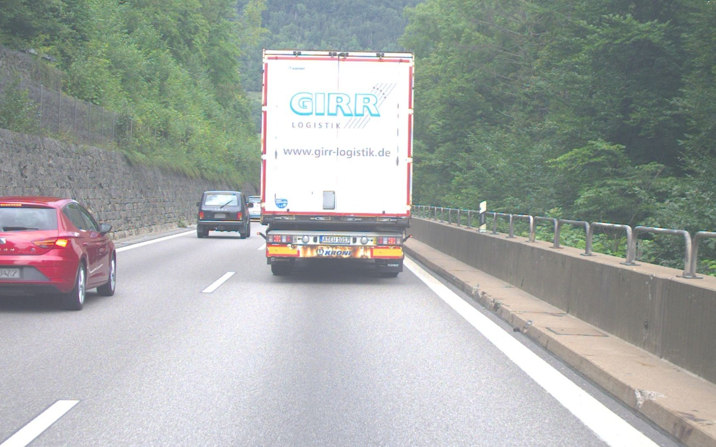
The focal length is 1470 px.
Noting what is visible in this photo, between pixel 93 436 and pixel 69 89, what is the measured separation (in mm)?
38508

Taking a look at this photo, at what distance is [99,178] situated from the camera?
41.5 metres

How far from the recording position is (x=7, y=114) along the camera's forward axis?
34090 mm

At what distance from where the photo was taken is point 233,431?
9.48 m

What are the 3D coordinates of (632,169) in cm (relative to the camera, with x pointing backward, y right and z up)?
(-4522, 843, 164)

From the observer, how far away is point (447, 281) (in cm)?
2635

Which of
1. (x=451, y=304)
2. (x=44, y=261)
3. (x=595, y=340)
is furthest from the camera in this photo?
(x=451, y=304)

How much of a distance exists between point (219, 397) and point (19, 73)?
30.2 metres

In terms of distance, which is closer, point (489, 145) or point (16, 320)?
point (16, 320)

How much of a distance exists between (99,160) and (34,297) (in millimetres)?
25778

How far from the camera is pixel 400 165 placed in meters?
24.0

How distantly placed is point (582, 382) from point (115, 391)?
3917 millimetres

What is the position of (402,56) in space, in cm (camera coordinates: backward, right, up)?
(-2407, 73, 272)

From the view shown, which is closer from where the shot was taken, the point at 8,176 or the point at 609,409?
the point at 609,409

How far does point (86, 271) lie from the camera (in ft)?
59.1

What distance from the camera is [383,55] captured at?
946 inches

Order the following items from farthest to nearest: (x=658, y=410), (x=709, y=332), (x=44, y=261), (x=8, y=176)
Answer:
1. (x=8, y=176)
2. (x=44, y=261)
3. (x=709, y=332)
4. (x=658, y=410)

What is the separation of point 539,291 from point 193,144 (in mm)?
53142

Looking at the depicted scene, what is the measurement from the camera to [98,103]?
162 ft

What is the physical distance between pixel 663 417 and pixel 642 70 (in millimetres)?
39976

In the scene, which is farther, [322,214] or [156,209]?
[156,209]

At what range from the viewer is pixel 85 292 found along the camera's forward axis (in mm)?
17974

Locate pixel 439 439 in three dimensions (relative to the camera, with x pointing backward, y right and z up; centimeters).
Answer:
(-925, 51, -135)
